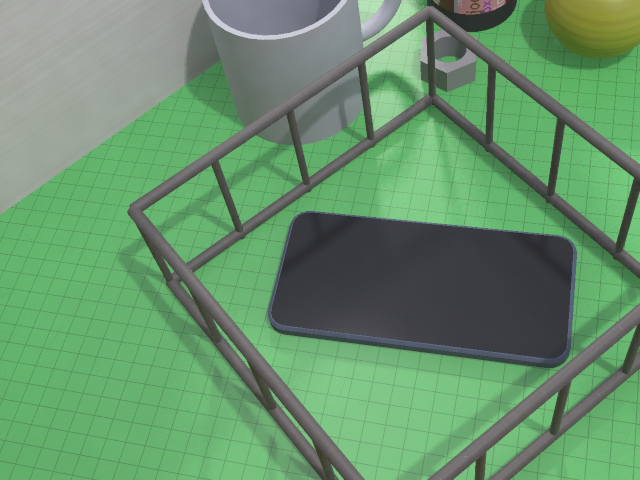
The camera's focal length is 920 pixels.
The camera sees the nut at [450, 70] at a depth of 53 centimetres.
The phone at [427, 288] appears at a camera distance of 47 centimetres.
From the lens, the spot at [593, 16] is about 50 centimetres away.
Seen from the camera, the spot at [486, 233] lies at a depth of 48 centimetres.
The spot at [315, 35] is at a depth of 47 centimetres.
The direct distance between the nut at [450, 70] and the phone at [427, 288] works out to 14 centimetres.
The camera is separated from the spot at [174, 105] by 57 centimetres.
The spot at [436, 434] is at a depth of 44 centimetres.
